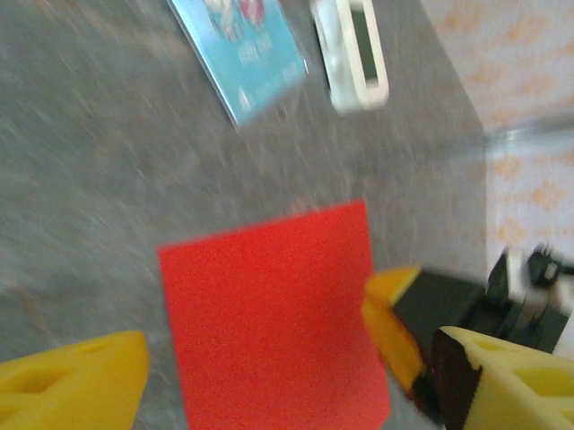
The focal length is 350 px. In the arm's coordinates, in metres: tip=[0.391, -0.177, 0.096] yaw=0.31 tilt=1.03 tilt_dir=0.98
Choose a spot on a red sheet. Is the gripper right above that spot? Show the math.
Red sheet: at (270, 313)
Spot straight below the gripper: (131, 315)
Error right in the picture ≈ 0.085 m
Error up in the picture ≈ -0.010 m
Picture right, in the arm's axes = (cos(yaw), sin(yaw)) = (cos(0.31), sin(0.31)) = (0.952, 0.305)
Picture up, in the arm's axes = (-sin(yaw), cos(yaw)) = (-0.305, 0.952)
Move = error right · picture right + error up · picture up = 0.085 · (0.952, 0.305) + (-0.010) · (-0.305, 0.952) = (0.084, 0.016) m
New position = tip + move = (0.391, -0.177) + (0.084, 0.016) = (0.475, -0.161) m
Distance to move = √(0.084² + 0.016²) = 0.086 m
Lined up (within 0.02 m)? 0.086 ≥ 0.02, so no
